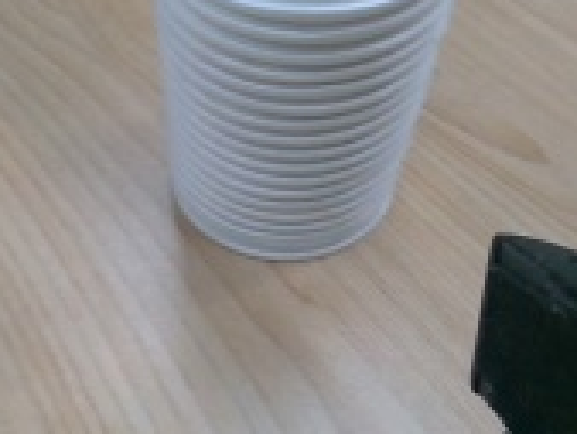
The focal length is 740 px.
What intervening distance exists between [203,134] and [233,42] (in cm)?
3.7

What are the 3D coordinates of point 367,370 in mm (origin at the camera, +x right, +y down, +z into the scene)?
(21, 43, 210)

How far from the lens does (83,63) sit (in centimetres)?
27.1

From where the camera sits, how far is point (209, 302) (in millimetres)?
218

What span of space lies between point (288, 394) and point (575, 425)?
4.98 inches

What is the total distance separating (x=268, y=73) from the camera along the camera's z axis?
166 millimetres

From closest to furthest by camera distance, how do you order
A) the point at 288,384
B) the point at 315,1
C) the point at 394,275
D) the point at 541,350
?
the point at 541,350 → the point at 315,1 → the point at 288,384 → the point at 394,275

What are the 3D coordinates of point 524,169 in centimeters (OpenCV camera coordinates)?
(7.4, -1.5, 25.5)

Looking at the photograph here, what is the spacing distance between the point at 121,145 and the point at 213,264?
5.7 centimetres

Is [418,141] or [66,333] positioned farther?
[418,141]

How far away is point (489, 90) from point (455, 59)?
0.058 ft

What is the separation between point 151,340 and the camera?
0.210 meters

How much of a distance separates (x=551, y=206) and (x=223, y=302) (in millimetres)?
107

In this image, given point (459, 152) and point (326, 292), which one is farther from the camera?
point (459, 152)

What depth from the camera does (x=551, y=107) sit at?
0.889ft

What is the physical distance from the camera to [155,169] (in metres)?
0.245

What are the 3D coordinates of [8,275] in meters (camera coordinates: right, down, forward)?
(-0.086, 0.018, 0.218)

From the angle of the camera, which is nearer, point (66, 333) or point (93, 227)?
point (66, 333)

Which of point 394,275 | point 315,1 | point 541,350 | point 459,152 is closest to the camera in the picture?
point 541,350

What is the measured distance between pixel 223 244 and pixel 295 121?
0.201ft

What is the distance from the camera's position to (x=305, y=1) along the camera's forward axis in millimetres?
151

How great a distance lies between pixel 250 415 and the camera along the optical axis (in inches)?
7.87

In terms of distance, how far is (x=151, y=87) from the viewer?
266mm
